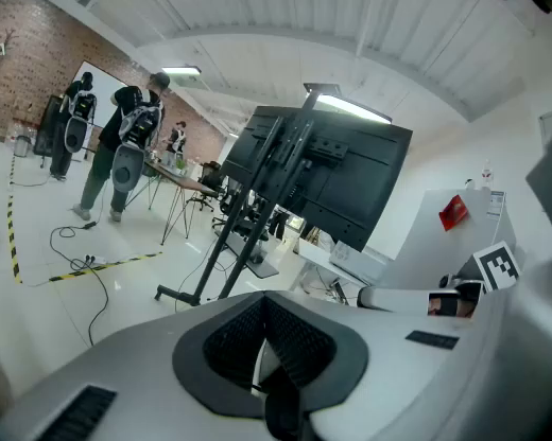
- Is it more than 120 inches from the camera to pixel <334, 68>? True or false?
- False.
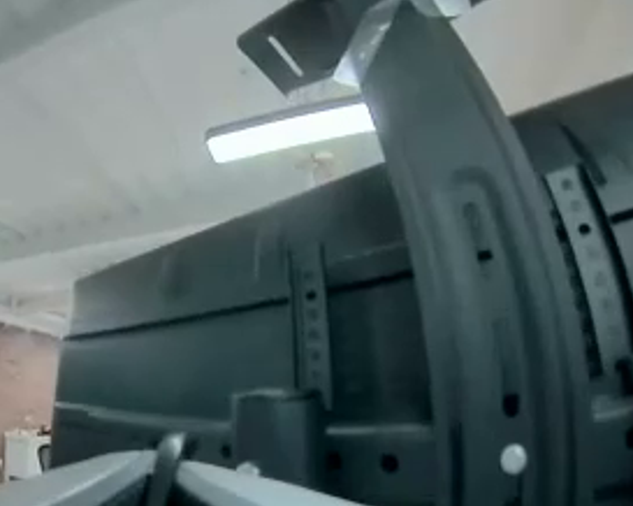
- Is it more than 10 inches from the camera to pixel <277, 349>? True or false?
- True.
